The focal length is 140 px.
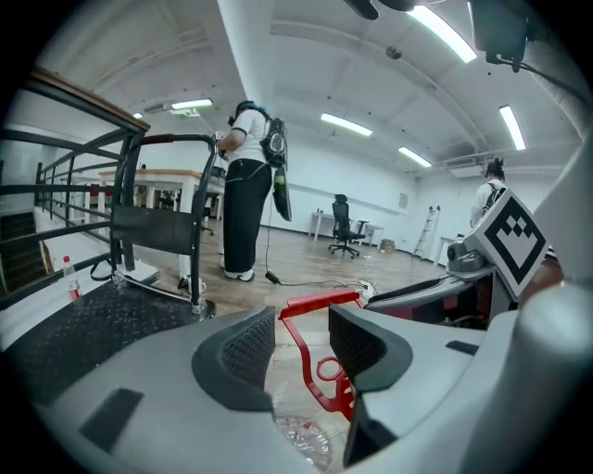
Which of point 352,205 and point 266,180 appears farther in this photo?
point 352,205

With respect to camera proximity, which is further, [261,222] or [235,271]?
[261,222]

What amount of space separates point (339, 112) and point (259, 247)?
3580 millimetres

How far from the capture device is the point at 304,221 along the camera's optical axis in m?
4.309

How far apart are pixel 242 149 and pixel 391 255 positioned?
3991 millimetres

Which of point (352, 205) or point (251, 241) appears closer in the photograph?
point (251, 241)

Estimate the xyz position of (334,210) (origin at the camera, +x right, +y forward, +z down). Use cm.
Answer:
(62.3, 264.1, -52.3)

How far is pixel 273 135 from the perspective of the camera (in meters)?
0.844

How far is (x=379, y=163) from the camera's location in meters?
4.062

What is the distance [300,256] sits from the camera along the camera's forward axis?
1968mm

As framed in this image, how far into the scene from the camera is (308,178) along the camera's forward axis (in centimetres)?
398.5

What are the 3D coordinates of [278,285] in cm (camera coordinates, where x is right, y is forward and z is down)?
(-18.6, 108.1, 38.6)

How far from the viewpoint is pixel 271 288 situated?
1015 mm

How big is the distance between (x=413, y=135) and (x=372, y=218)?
9.249 feet

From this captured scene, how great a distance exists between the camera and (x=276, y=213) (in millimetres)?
4171

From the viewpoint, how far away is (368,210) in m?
4.441

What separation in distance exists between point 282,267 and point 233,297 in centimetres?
71.3

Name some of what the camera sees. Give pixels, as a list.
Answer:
- bottle (69, 270)
